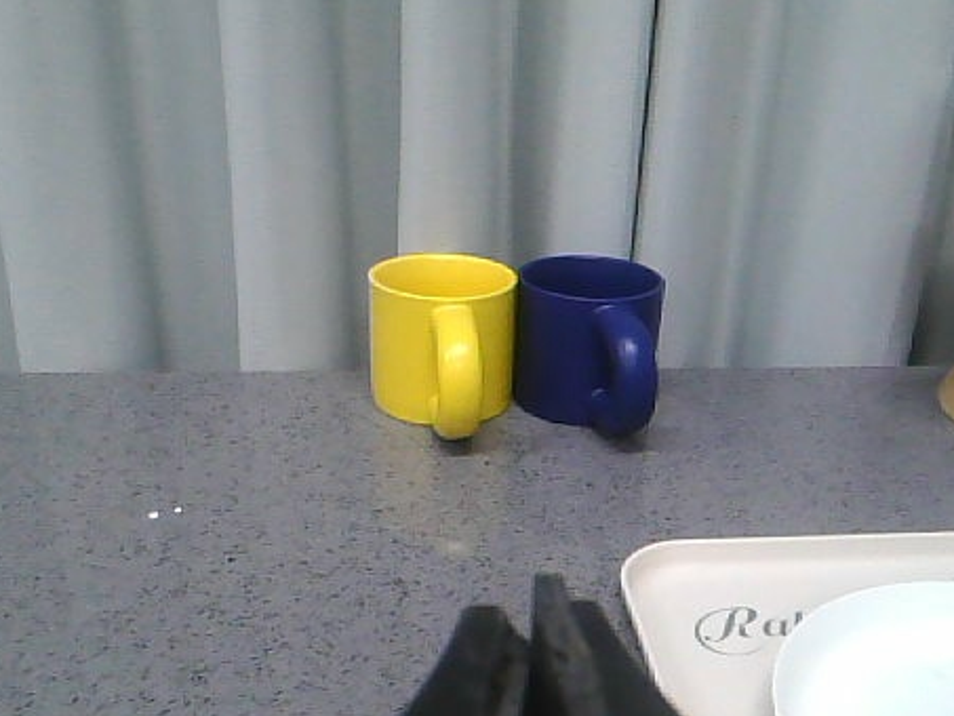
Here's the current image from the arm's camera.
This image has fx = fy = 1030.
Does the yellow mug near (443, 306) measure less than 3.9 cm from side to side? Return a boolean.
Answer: false
